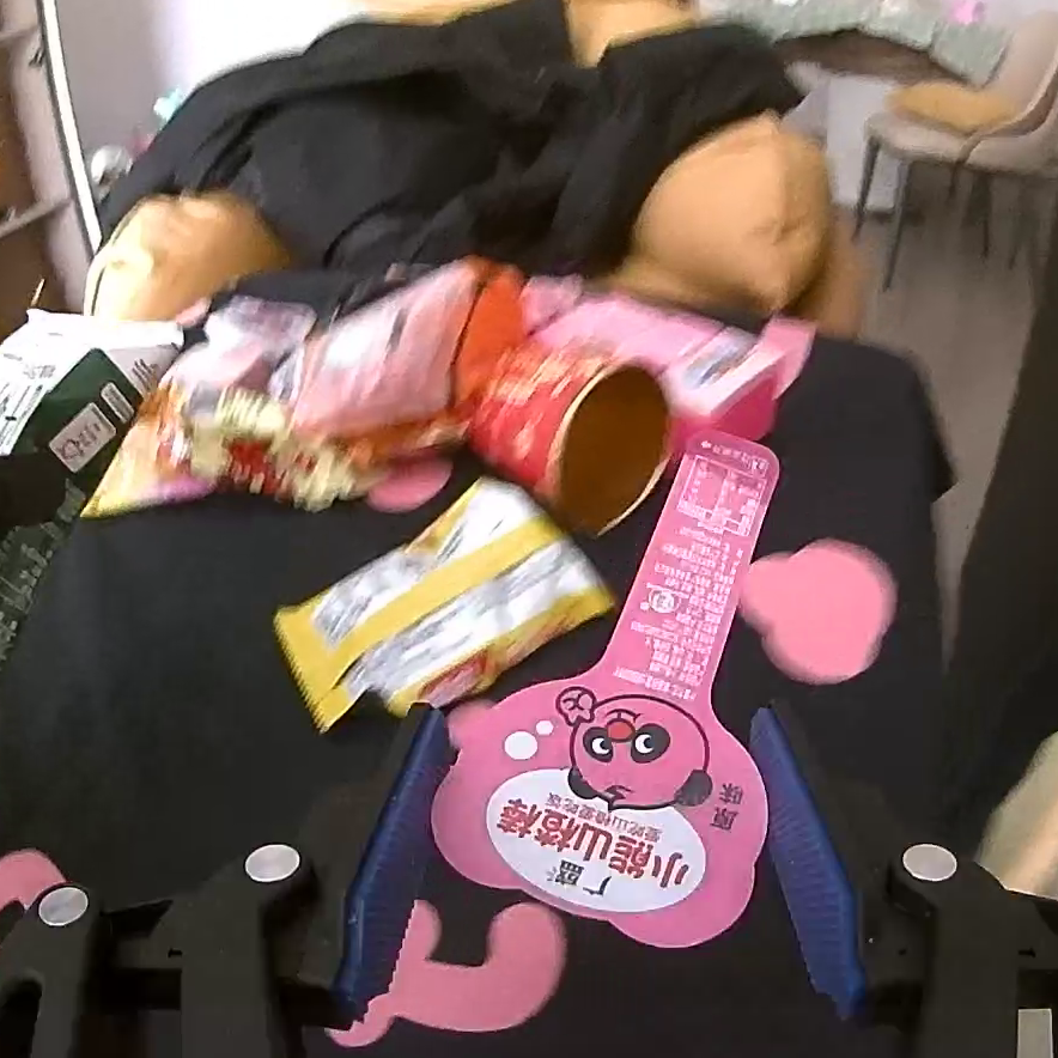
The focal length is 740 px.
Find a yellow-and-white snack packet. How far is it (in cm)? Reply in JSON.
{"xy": [442, 618], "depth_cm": 24.6}
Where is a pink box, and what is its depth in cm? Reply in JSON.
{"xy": [694, 356], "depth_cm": 34.0}
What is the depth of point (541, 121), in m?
0.665
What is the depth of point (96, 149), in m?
1.528
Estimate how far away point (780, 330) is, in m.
0.471
